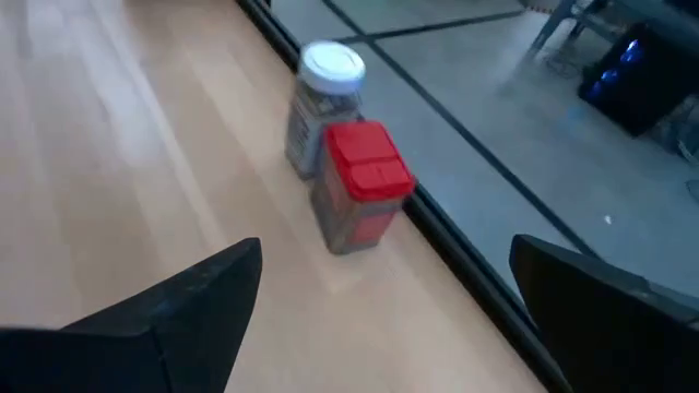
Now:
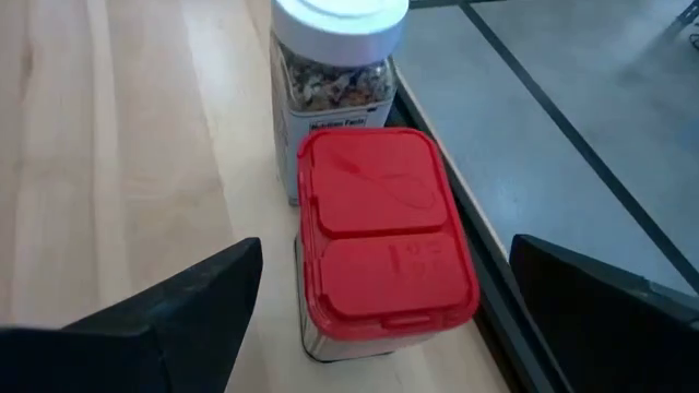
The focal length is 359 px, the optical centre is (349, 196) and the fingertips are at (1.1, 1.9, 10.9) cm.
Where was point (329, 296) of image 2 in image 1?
[357, 182]
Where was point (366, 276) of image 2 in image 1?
[369, 177]
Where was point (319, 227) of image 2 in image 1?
[344, 163]
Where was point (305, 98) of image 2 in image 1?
[321, 111]
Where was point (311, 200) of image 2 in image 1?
[338, 153]
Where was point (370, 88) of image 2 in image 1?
[350, 106]
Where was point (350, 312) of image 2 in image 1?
[365, 189]
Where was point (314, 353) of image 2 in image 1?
[333, 248]
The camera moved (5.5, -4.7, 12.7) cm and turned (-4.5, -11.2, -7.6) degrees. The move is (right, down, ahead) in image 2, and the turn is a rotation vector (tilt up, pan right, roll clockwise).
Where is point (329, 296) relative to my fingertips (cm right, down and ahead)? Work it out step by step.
In image 1: (357, 182)
Lens distortion: small
With the camera's turn undone = (357, 182) rotated by (4.5, 11.2, 7.6) degrees = (432, 159)
Shift in y = 159 - 296 = -137 px
Pixels from centre = 159 - 196 = -37 px
Depth = (focal length * move down - pixels from centre * move ahead) / shift = (359 * (-4.7) - (-37) * 12.7) / (-137) = (-1687.3 - (-469.9)) / (-137) = -1217.4 / (-137) = 8.9 cm
Right of the camera = (x - centre x) * depth / focal length = (329 - 349) * 8.9 / 359 = -0.5 cm
Down from the camera = (y - centre y) * depth / focal length = (296 - 196) * 8.9 / 359 = 2.5 cm
Offset = (right, down, depth) - fingertips = (-0.5, 2.5, 8.9) - (1.1, 1.9, 10.9) = (-1.6, 0.6, -2.0) cm
Between the fingers? yes
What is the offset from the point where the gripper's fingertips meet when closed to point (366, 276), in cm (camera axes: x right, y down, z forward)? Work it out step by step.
In image 1: (369, 177)
Lens distortion: small
With the camera's turn undone = (369, 177) rotated by (4.5, 11.2, 7.6) degrees = (446, 155)
Shift in y = 155 - 276 = -121 px
Pixels from centre = 155 - 196 = -41 px
Depth = (focal length * move down - pixels from centre * move ahead) / shift = (359 * (-4.7) - (-41) * 12.7) / (-121) = (-1687.3 - (-520.7)) / (-121) = -1166.6 / (-121) = 9.6 cm
Right of the camera = (x - centre x) * depth / focal length = (366 - 349) * 9.6 / 359 = 0.5 cm
Down from the camera = (y - centre y) * depth / focal length = (276 - 196) * 9.6 / 359 = 2.1 cm
Offset = (right, down, depth) - fingertips = (0.5, 2.1, 9.6) - (1.1, 1.9, 10.9) = (-0.6, 0.2, -1.3) cm
Between the fingers? yes
